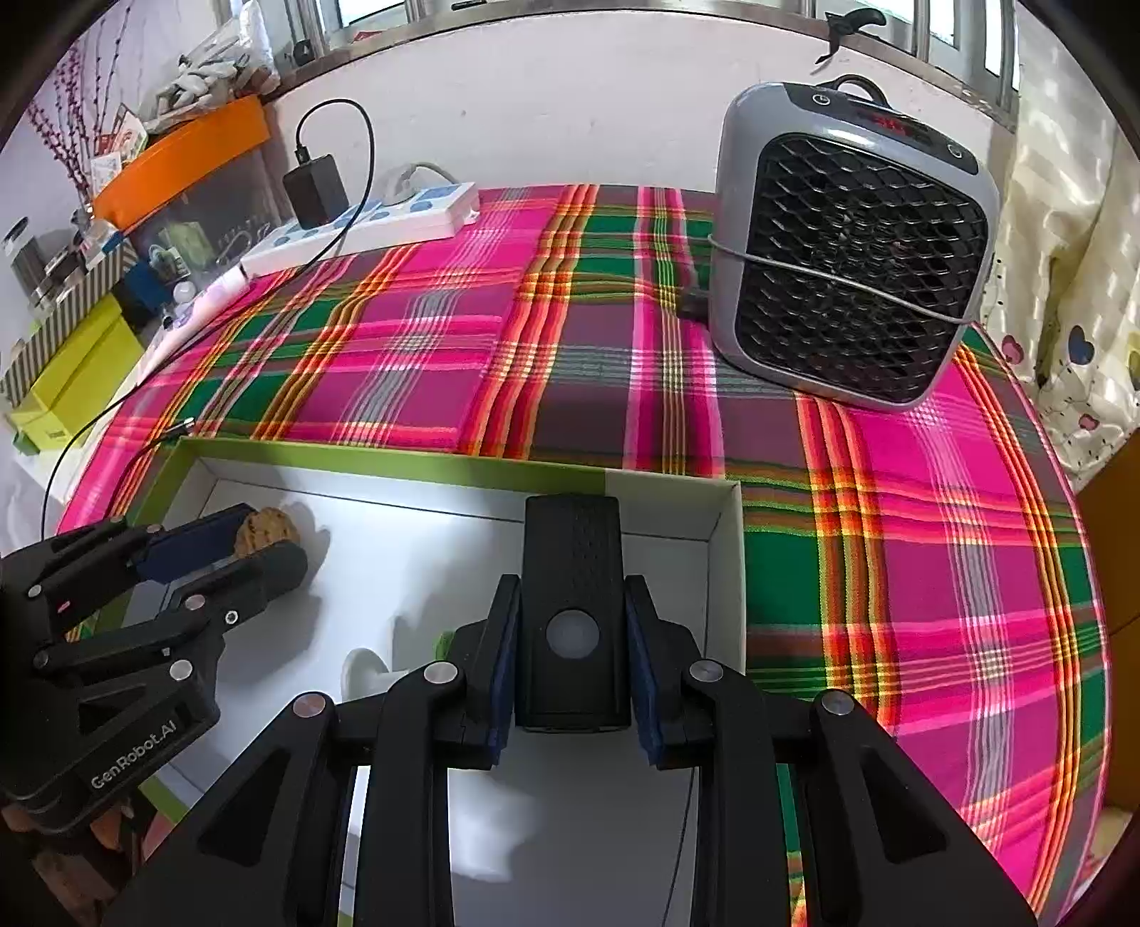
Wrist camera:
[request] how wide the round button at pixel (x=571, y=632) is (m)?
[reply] I'd say 0.013 meters.
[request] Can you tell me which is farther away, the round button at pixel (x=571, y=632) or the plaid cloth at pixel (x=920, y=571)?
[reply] I think the plaid cloth.
